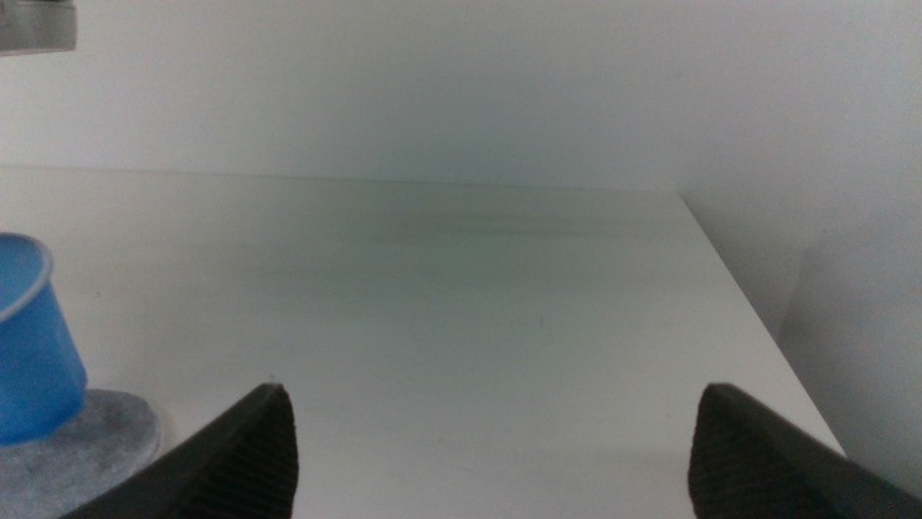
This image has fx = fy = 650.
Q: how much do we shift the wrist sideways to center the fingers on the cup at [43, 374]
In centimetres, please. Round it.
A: 20 centimetres to the left.
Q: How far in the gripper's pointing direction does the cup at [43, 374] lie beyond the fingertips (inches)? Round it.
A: Roughly 7 inches.
